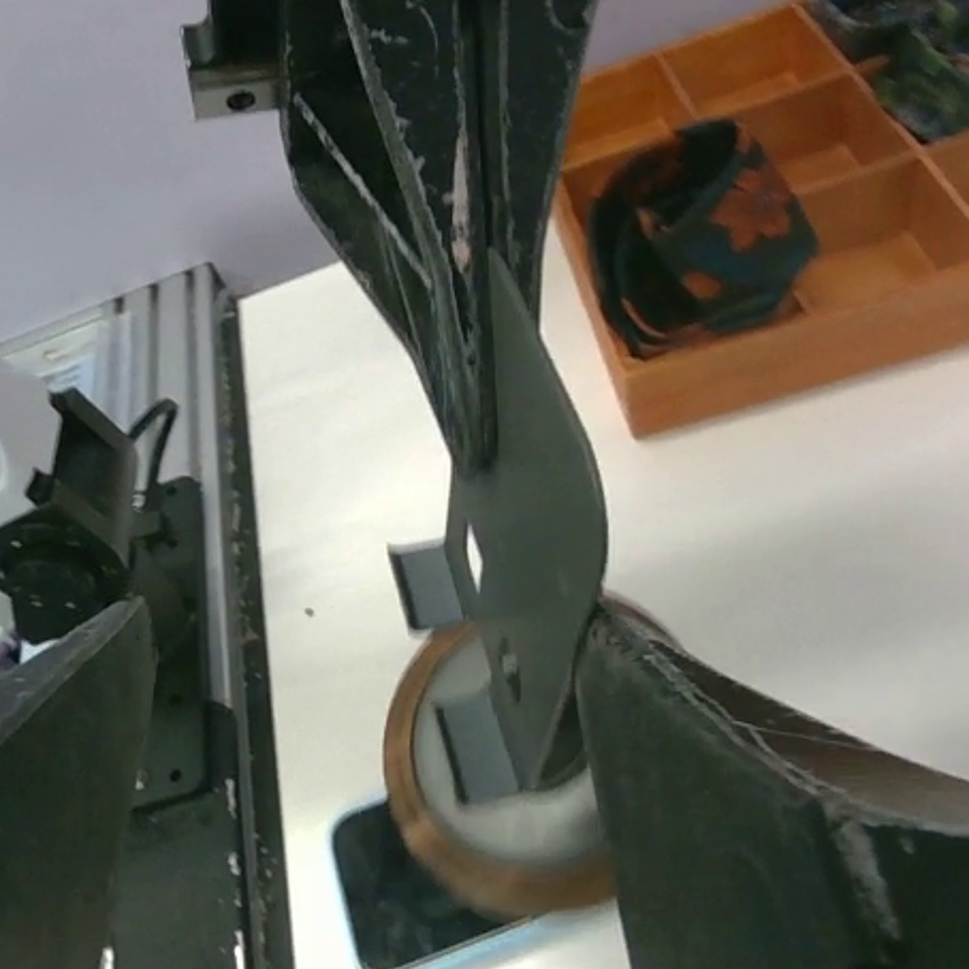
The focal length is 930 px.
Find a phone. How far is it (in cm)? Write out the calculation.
Location: (423, 938)
Edges: (335, 856), (472, 968)
Size in pixels = √((472 - 335)² + (968 - 856)²) = 177 px
True size ≈ 7.0 cm
Depth = focal length · true size / size in pixels = 930 · 7.0 / 177 = 36.8 cm
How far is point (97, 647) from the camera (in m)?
0.121
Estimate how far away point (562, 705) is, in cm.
16.1
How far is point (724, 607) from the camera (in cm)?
40.5
